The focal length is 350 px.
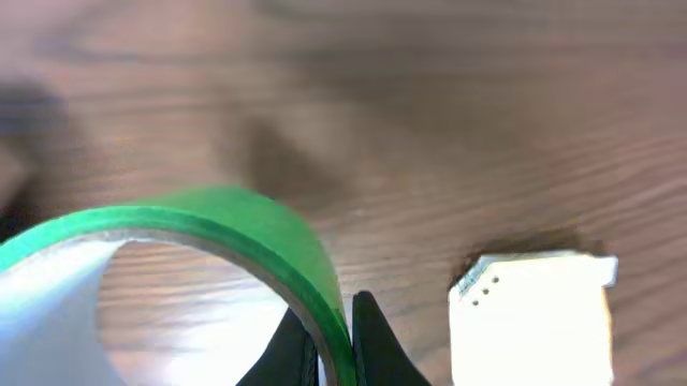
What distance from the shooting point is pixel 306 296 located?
2.74 inches

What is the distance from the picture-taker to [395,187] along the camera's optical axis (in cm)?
21.2

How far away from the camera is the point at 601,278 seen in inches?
7.81

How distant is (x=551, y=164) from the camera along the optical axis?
21.0cm

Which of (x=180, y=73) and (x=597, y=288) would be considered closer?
(x=597, y=288)

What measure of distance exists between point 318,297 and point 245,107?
0.556 feet

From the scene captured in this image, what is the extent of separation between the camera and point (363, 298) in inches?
3.50

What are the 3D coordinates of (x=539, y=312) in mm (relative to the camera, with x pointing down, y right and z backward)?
(67, 111, -192)

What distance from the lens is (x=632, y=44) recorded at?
0.21 meters

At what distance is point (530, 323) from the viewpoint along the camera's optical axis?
19.2 cm

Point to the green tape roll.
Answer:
[215,241]

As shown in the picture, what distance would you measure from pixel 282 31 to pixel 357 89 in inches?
2.31

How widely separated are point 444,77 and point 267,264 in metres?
0.18

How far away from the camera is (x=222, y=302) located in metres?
0.21

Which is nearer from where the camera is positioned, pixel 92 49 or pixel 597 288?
pixel 597 288

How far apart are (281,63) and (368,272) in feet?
0.45

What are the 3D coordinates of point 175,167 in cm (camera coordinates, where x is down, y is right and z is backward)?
(-1.5, -10.2, -21.4)
